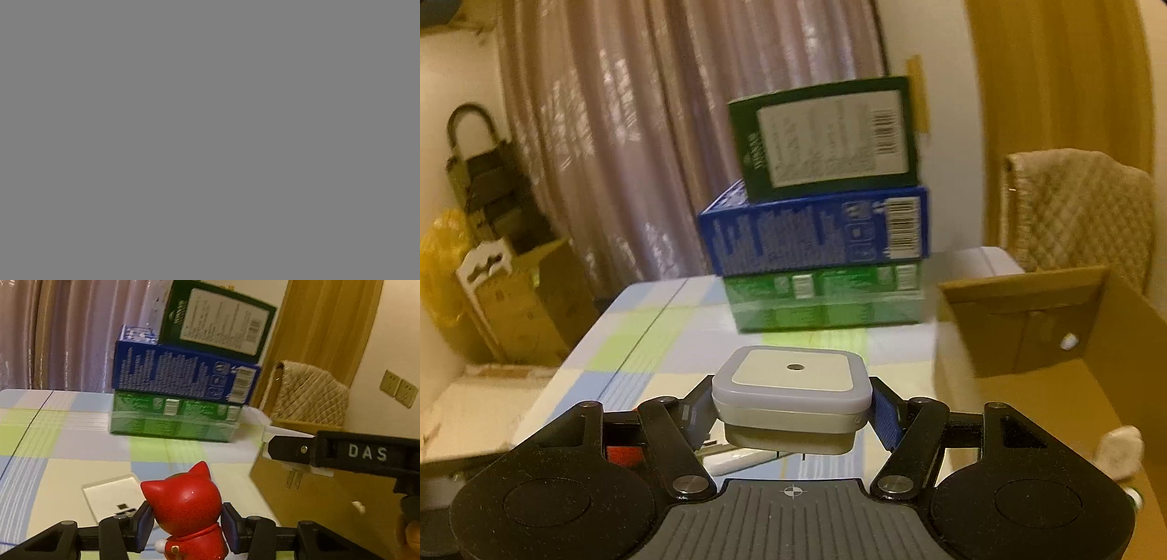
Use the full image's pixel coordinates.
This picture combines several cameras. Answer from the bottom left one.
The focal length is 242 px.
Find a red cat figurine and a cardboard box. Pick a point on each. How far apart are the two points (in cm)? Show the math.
Red cat figurine: at (186, 511), depth ~ 13.1 cm
Cardboard box: at (324, 502), depth ~ 27.8 cm
Gap across the image ~ 18.2 cm
Depth gap = 27.8 - 13.1 = 14.7 cm
Distance = sqrt(gap across the image**2 + depth gap**2) = sqrt(18.2**2 + 14.7**2) = 23.4 cm
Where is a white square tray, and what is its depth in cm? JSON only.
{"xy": [114, 499], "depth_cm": 33.2}
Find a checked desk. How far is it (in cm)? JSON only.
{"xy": [33, 453], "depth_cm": 35.6}
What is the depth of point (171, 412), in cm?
45.8
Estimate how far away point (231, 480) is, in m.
0.434
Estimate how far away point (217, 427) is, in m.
0.501
